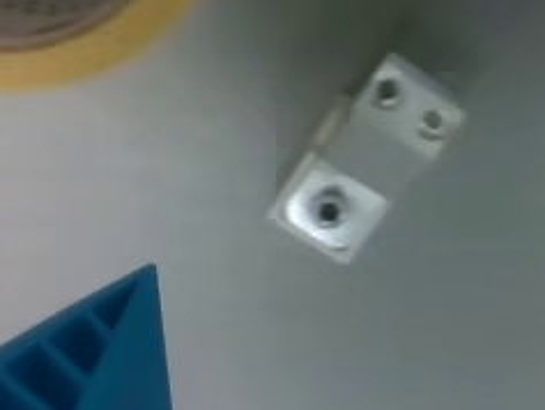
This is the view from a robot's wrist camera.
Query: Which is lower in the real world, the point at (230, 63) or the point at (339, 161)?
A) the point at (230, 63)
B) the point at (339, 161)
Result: A
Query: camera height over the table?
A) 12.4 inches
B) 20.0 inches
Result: A
